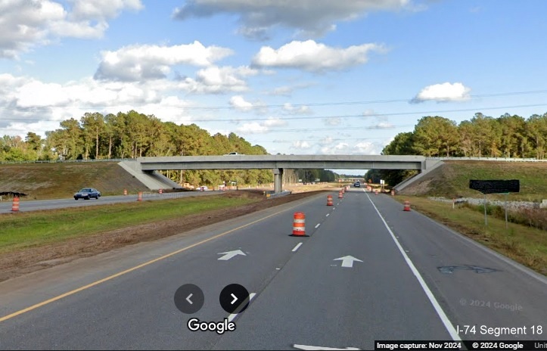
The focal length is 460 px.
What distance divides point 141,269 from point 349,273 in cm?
516

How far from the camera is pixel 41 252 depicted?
1525cm

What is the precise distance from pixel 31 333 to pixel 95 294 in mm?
2310

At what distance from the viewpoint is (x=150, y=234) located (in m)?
20.9

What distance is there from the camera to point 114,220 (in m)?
31.4

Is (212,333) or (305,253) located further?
(305,253)

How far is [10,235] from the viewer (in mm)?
23656

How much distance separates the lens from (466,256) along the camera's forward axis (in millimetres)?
14945

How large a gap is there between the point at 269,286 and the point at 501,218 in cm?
3116

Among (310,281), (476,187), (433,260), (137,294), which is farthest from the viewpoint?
(476,187)

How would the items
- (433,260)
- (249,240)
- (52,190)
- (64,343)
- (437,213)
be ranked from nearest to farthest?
(64,343), (433,260), (249,240), (437,213), (52,190)

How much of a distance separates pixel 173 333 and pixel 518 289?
24.9 feet

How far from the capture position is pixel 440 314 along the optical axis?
7.68 meters

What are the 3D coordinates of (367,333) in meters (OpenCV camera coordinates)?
(1.33, 2.25, 6.51)

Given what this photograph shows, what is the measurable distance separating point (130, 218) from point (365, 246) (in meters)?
21.3

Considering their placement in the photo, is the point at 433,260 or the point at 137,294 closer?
the point at 137,294

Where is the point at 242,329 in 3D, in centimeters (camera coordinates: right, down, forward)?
(-45, 221, 660)

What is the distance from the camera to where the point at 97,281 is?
995 centimetres

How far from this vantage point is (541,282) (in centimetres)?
1073

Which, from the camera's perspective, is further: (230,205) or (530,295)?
(230,205)

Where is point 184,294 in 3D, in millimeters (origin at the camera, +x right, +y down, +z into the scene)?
(-1692, 2278, 8781)

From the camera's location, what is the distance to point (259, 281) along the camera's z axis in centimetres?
1012

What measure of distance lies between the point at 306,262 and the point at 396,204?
139 feet
